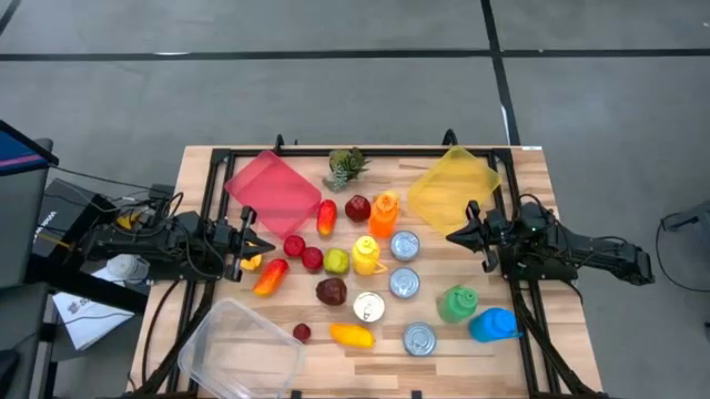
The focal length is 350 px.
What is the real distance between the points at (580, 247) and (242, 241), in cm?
80.9
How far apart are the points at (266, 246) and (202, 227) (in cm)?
15.1
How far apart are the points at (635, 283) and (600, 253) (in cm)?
14.7
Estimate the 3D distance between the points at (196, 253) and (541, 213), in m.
0.837
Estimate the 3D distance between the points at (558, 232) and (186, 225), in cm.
86.2
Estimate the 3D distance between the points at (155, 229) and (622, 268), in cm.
114.2
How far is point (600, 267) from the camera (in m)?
0.895
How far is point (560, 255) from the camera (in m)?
0.895
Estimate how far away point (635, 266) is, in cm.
83.1
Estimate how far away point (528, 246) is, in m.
0.900
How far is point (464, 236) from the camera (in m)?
0.858
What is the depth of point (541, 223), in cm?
77.9
